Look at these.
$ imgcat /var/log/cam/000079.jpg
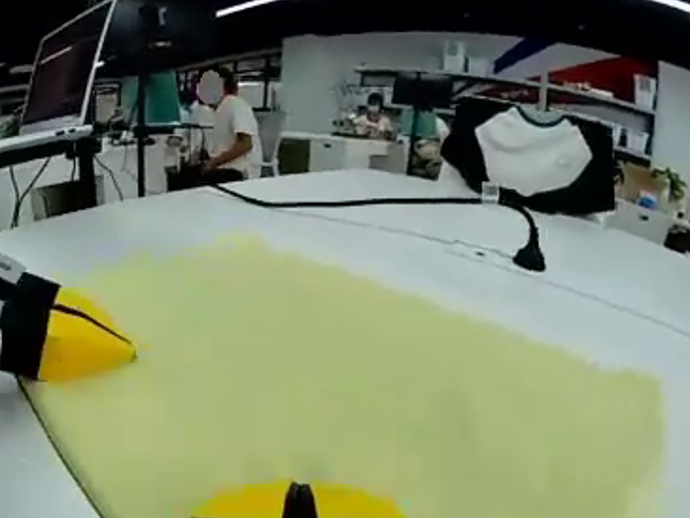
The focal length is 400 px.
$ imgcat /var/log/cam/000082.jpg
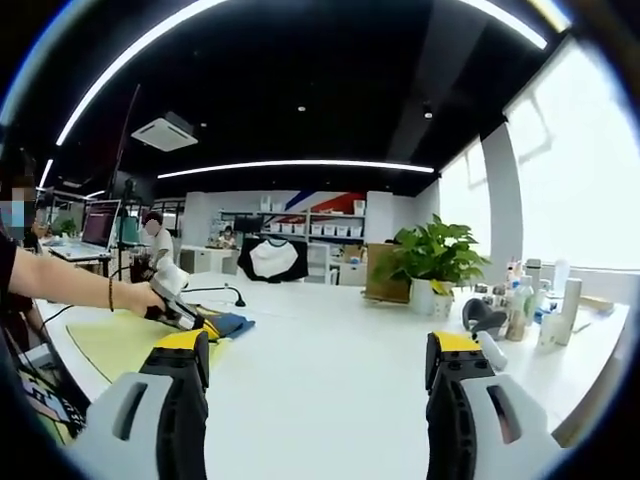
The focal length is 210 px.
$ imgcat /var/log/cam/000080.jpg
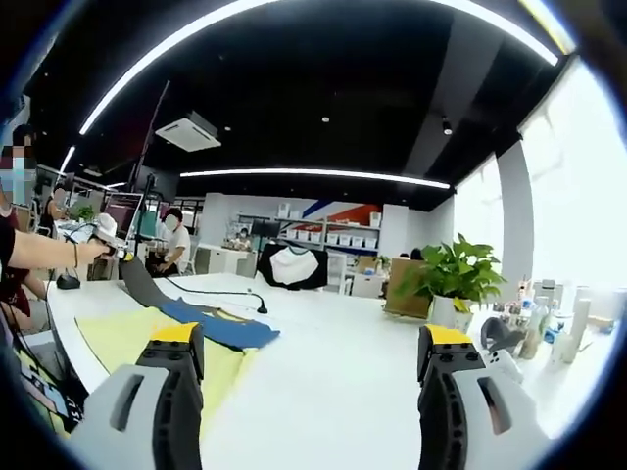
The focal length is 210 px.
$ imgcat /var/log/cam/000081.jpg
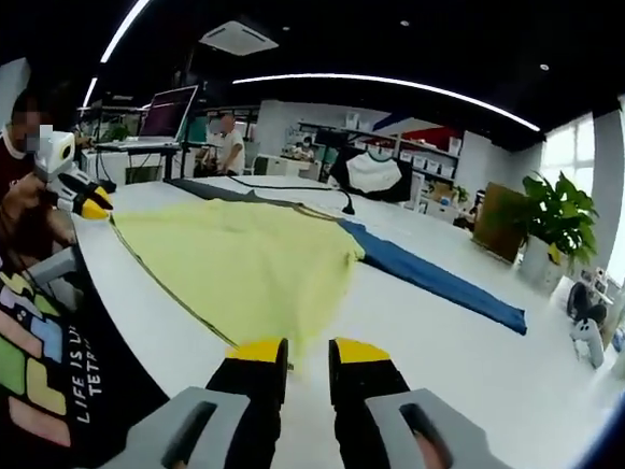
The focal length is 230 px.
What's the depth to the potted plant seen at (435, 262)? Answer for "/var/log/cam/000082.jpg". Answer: about 62.5 centimetres
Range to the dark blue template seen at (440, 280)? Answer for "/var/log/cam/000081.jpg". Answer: about 32.4 centimetres
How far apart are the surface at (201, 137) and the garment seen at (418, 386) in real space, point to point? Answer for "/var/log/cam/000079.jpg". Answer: about 239.9 centimetres
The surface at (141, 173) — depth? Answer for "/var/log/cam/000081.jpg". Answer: about 158.0 centimetres
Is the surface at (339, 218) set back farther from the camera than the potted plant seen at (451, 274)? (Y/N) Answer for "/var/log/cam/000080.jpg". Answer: Y
